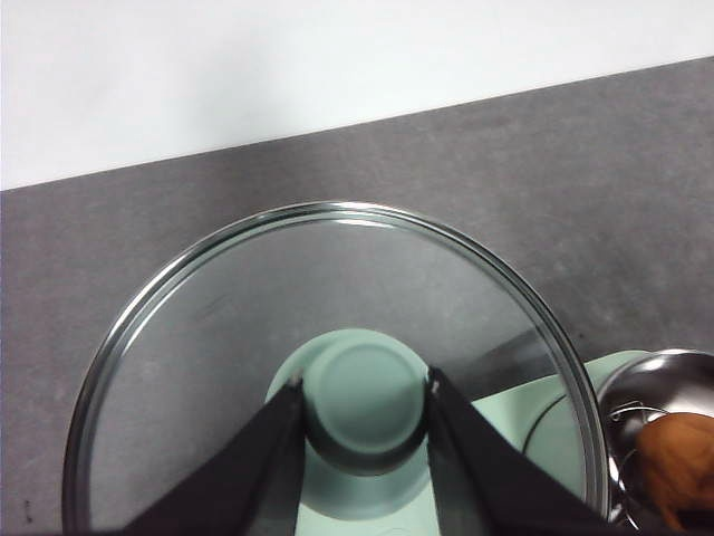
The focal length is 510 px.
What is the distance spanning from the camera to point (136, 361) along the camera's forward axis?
0.156 meters

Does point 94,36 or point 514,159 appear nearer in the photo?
point 94,36

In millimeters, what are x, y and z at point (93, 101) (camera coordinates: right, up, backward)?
(-223, 137, -416)

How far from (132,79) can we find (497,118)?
372mm

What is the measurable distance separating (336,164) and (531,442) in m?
0.317

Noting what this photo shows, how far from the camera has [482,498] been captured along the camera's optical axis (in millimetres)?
76

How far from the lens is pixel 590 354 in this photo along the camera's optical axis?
457 millimetres

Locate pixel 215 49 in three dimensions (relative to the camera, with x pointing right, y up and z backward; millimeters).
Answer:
(-121, 178, -413)

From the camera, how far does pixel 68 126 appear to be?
431mm

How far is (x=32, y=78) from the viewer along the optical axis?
1.250 feet

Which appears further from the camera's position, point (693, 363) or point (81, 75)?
point (81, 75)

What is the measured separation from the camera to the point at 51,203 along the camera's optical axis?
1.523 ft

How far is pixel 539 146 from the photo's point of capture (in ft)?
1.835

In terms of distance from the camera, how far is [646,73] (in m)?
0.635

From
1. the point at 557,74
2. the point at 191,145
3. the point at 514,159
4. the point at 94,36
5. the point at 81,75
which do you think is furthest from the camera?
the point at 557,74

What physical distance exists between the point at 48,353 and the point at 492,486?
428 millimetres

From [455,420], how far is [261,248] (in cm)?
10.1

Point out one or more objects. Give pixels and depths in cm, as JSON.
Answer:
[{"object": "potato", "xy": [675, 476], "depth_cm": 29.2}]
